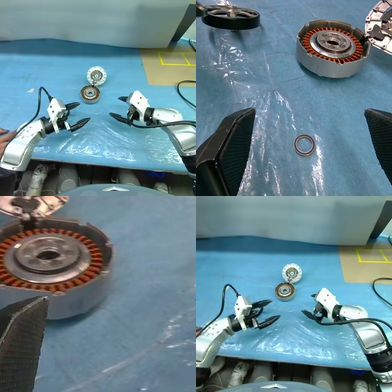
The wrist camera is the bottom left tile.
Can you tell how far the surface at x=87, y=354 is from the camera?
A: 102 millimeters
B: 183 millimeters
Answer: B: 183 millimeters
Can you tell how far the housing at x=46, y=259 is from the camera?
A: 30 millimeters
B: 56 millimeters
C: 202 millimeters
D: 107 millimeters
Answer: C: 202 millimeters
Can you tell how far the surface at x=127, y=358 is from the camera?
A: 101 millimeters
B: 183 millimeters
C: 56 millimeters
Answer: B: 183 millimeters
